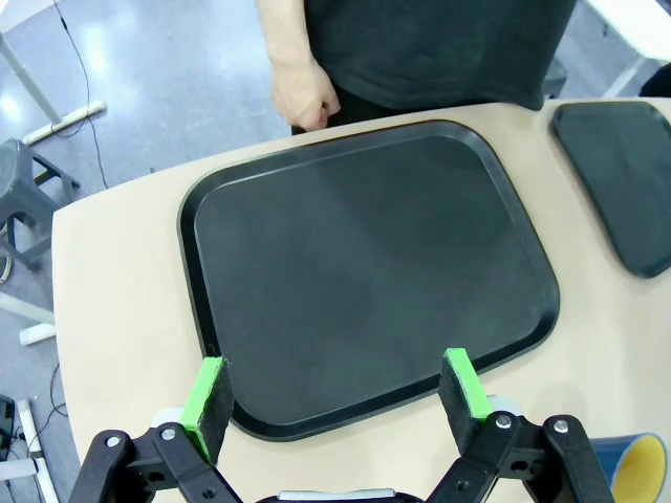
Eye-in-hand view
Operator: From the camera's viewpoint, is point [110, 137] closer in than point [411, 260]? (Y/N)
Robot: N.
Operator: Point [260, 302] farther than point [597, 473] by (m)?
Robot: Point [260, 302] sits 0.268 m further back.
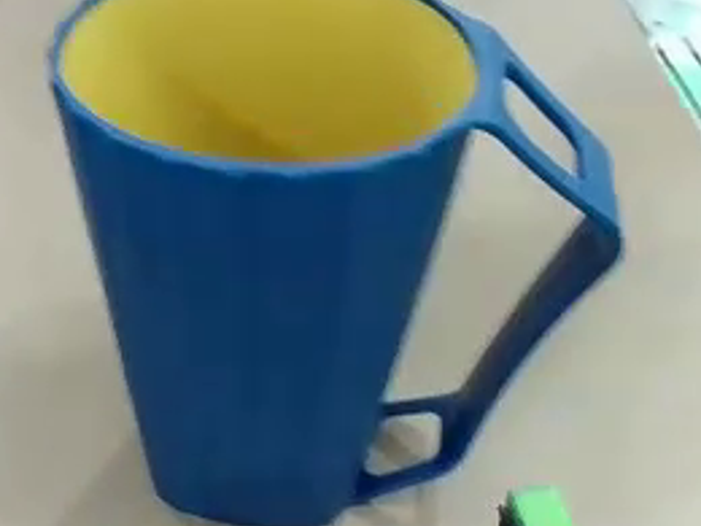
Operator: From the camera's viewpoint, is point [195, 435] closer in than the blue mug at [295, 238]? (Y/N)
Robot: N.
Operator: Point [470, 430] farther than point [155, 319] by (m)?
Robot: Point [470, 430] sits 0.045 m further back.
